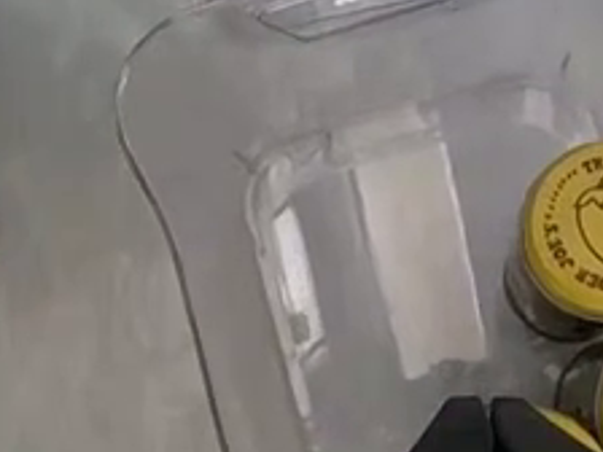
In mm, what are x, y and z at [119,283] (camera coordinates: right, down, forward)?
(-73, 24, 371)

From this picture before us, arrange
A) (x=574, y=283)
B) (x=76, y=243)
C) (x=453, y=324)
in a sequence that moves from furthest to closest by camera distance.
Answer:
(x=76, y=243) → (x=453, y=324) → (x=574, y=283)

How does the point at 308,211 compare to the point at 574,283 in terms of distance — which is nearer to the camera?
the point at 574,283

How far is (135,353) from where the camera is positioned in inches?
14.38

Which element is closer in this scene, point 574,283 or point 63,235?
point 574,283

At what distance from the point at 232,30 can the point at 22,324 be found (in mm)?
151

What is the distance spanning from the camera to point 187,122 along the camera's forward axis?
379 mm

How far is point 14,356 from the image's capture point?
1.227 ft

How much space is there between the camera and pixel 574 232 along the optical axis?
23.1 centimetres

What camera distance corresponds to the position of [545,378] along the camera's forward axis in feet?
1.099

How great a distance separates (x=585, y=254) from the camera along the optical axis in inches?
9.02

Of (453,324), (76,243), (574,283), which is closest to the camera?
(574,283)

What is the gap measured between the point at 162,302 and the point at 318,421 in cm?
8.1

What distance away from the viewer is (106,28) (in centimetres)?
39.3

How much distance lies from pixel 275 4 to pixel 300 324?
137 mm

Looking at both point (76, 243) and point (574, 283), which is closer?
point (574, 283)

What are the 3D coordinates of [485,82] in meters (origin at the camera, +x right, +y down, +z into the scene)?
(0.077, -0.060, 0.360)

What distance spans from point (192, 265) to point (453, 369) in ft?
0.379

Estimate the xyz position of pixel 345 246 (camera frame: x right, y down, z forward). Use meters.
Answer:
(0.019, 0.009, 0.358)

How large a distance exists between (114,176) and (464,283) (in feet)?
0.502

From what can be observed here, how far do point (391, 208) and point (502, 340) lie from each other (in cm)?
7.0

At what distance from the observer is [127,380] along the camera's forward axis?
0.364m

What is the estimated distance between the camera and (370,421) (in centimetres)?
34.4
